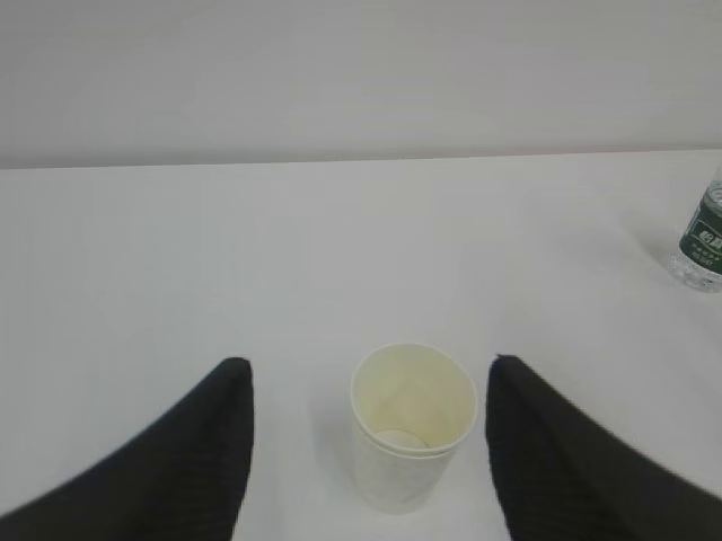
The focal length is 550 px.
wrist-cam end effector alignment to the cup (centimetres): right 3 / down 15
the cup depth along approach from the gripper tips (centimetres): 20
